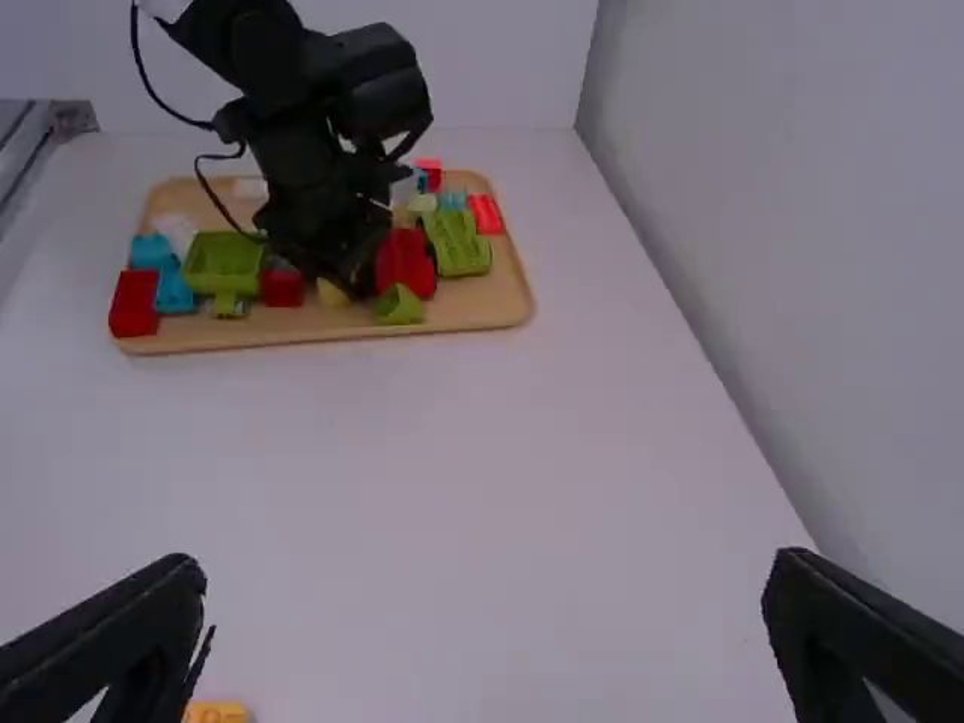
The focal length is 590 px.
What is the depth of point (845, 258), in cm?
42.4
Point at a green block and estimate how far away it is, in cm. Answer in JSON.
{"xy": [463, 252], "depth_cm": 59.3}
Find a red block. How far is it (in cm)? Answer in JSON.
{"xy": [131, 317], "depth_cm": 49.7}
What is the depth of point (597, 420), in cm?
49.7
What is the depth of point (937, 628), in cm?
6.6
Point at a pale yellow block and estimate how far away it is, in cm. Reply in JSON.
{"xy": [333, 297], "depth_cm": 54.9}
